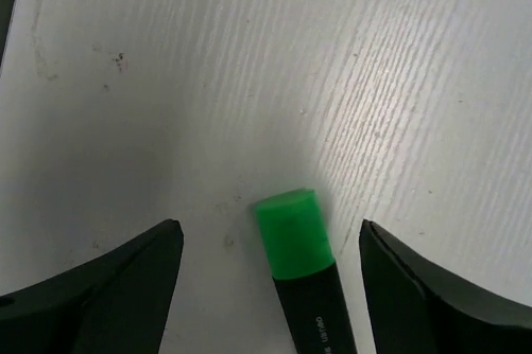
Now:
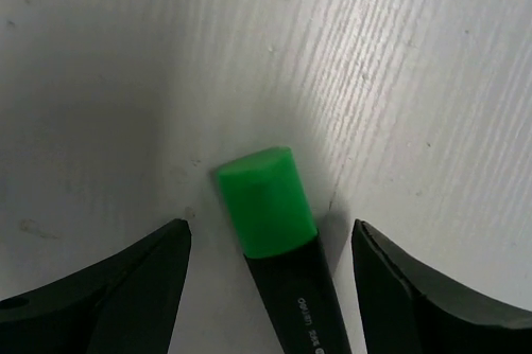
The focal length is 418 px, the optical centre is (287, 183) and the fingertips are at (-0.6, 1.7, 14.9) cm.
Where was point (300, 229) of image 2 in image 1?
[320, 256]
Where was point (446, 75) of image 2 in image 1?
[444, 135]
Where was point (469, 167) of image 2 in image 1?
[466, 212]
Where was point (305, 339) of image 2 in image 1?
out of view
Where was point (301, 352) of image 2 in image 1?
out of view
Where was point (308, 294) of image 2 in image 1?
[325, 313]
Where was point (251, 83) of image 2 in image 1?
[284, 137]
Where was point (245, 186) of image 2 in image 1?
[276, 218]
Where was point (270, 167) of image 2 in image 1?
[297, 204]
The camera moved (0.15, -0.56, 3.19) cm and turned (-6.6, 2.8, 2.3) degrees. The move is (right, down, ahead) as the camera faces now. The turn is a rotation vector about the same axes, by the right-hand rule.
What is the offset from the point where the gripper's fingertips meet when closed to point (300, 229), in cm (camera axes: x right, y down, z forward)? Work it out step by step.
Same point in image 1: (320, 256)
Lens distortion: small
Without the rotation = (320, 256) rotated by (6.6, -2.8, -2.3) degrees = (301, 206)
Parallax in y = 206 - 229 = -23 px
Pixels from centre = 206 - 183 = 23 px
Depth = (focal length * move down - pixels from centre * move ahead) / parallax = (418 * (-0.56) - 23 * 3.19) / (-23) = (-234.08 - 73.37) / (-23) = -307.45 / (-23) = 13.4 cm
Right of the camera = (x - centre x) * depth / focal length = (300 - 287) * 13.4 / 418 = 0.4 cm
Down from the camera = (y - centre y) * depth / focal length = (229 - 183) * 13.4 / 418 = 1.5 cm
Offset = (right, down, depth) - fingertips = (0.4, 1.5, 13.4) - (-0.6, 1.7, 14.9) = (1.0, -0.2, -1.5) cm
Would the fingertips close on that exact spot? maybe
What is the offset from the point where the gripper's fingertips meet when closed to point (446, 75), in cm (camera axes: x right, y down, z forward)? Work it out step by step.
Same point in image 1: (444, 135)
Lens distortion: small
Without the rotation = (444, 135) rotated by (6.6, -2.8, -2.3) degrees = (421, 81)
Parallax in x = 421 - 446 = -25 px
Pixels from centre = 421 - 287 = 134 px
Depth = (focal length * move right - pixels from centre * move ahead) / parallax = (418 * 0.15 - 134 * 3.19) / (-25) = (62.7 - 427.46) / (-25) = -364.76 / (-25) = 14.6 cm
Right of the camera = (x - centre x) * depth / focal length = (446 - 287) * 14.6 / 418 = 5.6 cm
Down from the camera = (y - centre y) * depth / focal length = (75 - 183) * 14.6 / 418 = -3.8 cm
Offset = (right, down, depth) - fingertips = (5.6, -3.8, 14.6) - (-0.6, 1.7, 14.9) = (6.2, -5.5, -0.3) cm
Would the fingertips close on that exact spot? no
